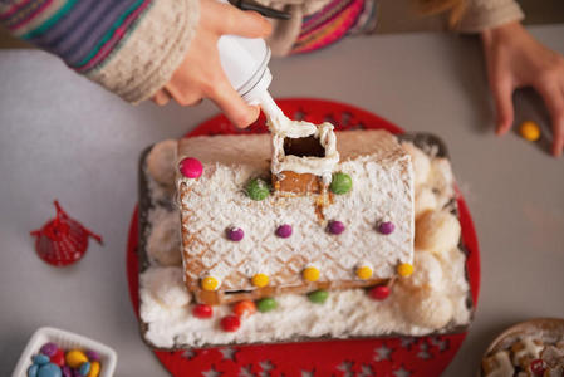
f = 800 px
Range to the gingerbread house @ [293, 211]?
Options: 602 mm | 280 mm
602 mm

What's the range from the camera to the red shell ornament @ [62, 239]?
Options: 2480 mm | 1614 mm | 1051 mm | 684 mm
684 mm

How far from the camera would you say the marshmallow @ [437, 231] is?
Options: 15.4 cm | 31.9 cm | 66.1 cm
66.1 cm

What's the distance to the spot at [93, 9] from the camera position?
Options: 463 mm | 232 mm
463 mm

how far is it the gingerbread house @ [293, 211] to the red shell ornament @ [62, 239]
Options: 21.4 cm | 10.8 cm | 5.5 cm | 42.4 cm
21.4 cm

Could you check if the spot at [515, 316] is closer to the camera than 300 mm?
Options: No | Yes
No

